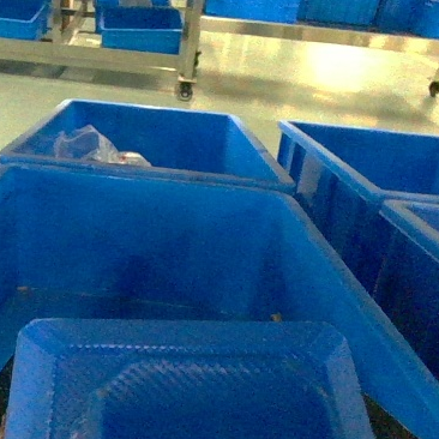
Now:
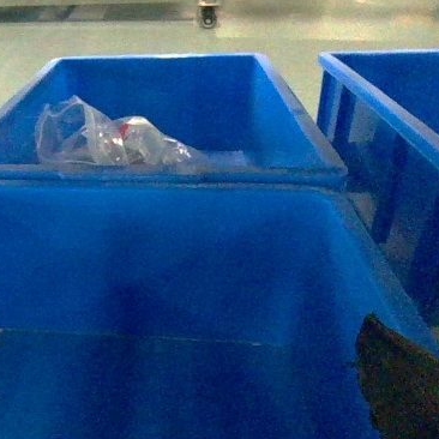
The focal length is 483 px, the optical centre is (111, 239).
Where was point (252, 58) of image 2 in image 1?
[227, 117]
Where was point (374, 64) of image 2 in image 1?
[321, 132]
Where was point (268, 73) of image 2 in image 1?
[239, 127]
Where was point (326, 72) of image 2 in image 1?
[284, 133]
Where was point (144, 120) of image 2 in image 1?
[138, 155]
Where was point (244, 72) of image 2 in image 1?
[220, 125]
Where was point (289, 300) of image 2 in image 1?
[250, 274]
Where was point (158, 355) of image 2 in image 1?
[149, 313]
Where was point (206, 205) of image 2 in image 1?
[196, 197]
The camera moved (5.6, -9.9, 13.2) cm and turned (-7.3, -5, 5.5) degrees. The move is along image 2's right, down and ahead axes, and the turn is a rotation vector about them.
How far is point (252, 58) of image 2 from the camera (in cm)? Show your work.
Match in image 1: (227, 117)
Lens distortion: small
Corrected for the turn = (227, 117) rotated by (7.3, 5, -5.5) degrees = (263, 31)
Disparity in y = 31 - 58 = -27 px
Pixels from centre = 31 - 239 = -208 px
Depth = (focal length × move down - pixels from centre × move ahead) / disparity = (483 × (-9.9) - (-208) × 13.2) / (-27) = (-4781.7 - (-2745.6)) / (-27) = -2036.1 / (-27) = 75.4 cm
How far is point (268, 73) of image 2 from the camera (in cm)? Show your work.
Match in image 1: (239, 127)
Lens distortion: small
Corrected for the turn = (239, 127) rotated by (7.3, 5, -5.5) degrees = (276, 41)
Disparity in y = 41 - 73 = -32 px
Pixels from centre = 41 - 239 = -198 px
Depth = (focal length × move down - pixels from centre × move ahead) / disparity = (483 × (-9.9) - (-198) × 13.2) / (-32) = (-4781.7 - (-2613.6)) / (-32) = -2168.1 / (-32) = 67.8 cm
